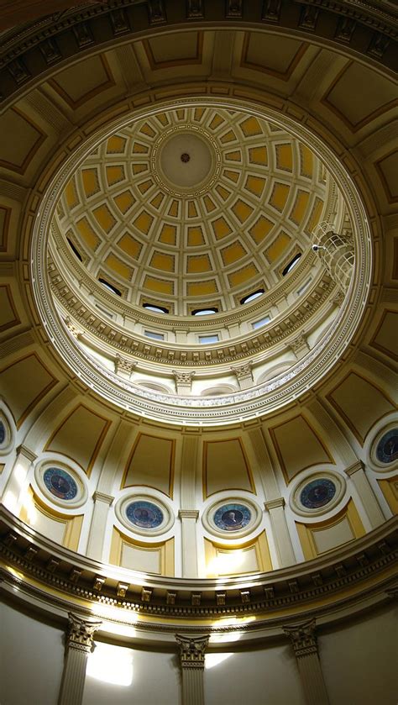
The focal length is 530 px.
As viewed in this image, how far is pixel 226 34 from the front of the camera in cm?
1377

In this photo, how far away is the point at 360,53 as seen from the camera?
11.6 meters

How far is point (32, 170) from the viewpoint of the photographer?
15367 millimetres

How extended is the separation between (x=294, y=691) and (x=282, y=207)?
23224 mm

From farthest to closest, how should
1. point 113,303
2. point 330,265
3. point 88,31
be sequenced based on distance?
point 113,303
point 330,265
point 88,31

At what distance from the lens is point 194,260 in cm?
3177

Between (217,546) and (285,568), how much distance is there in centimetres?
298

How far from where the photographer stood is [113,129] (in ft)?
54.1

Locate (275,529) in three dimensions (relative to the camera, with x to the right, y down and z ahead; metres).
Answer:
(2.54, 5.85, 17.55)

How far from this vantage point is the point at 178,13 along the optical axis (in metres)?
11.8

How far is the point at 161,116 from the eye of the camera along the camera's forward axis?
29438 mm

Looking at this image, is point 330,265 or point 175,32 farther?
point 330,265

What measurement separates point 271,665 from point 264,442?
24.3ft

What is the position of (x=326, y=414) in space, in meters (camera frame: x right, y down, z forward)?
(4.57, 2.23, 19.11)

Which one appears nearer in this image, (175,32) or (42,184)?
(175,32)

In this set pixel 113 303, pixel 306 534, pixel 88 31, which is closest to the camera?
pixel 88 31

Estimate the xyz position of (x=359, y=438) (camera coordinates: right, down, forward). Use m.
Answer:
(5.58, 2.97, 18.45)

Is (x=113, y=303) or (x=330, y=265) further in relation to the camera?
(x=113, y=303)

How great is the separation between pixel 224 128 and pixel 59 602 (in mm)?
25556

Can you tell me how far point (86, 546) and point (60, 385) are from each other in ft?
17.9

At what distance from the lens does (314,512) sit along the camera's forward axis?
58.0 feet

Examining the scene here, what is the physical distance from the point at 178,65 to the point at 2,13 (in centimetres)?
905

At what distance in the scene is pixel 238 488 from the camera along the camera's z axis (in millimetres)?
19344
